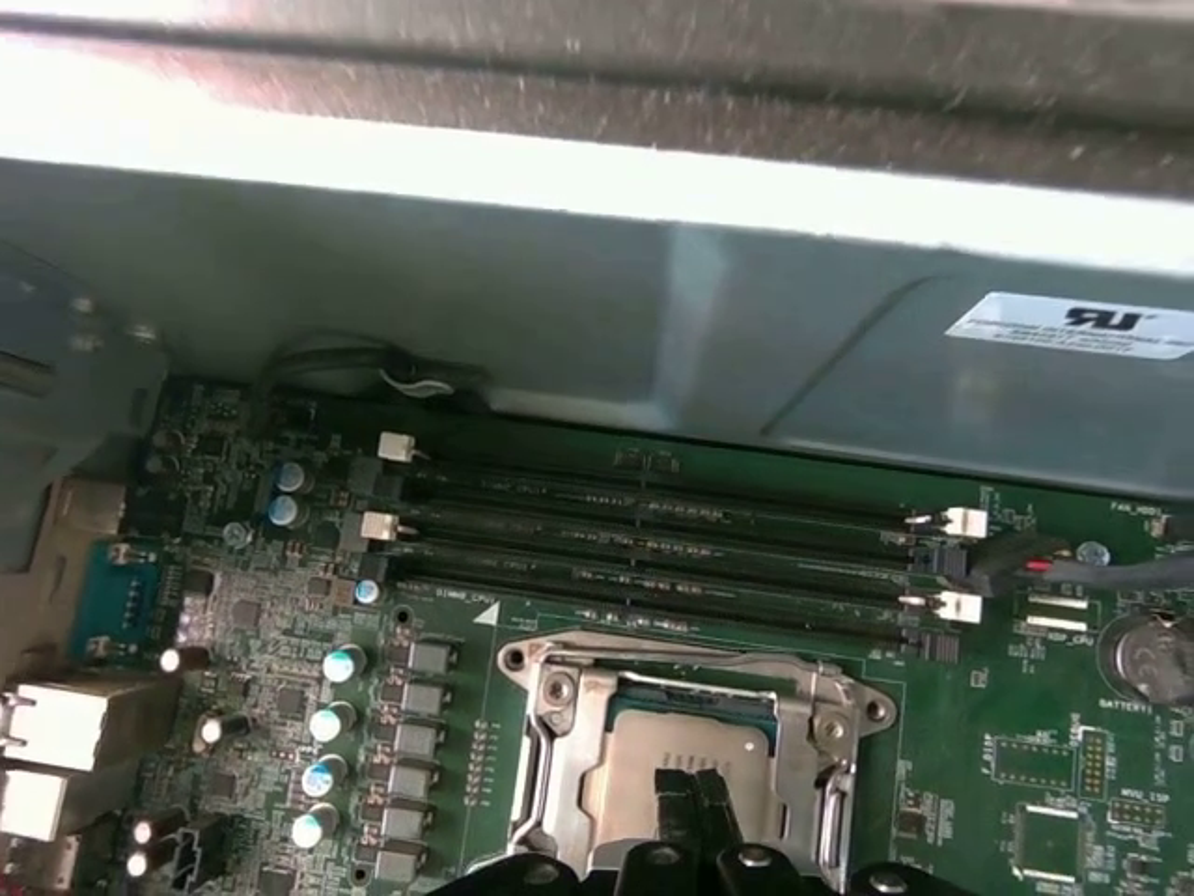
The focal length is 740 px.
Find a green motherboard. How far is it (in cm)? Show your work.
Position in the image: (1017, 775)
Edges: (83, 638), (1105, 638)
Size in the image = 1105 - 83 = 1022 px
Physical size: about 26.8 cm
Depth = focal length * physical size / size in the image = 740 * 26.8 / 1022 = 19.4 cm
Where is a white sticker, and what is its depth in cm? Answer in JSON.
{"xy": [1071, 325], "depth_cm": 9.3}
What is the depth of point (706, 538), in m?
0.195
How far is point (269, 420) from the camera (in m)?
0.208
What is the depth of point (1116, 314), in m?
0.087
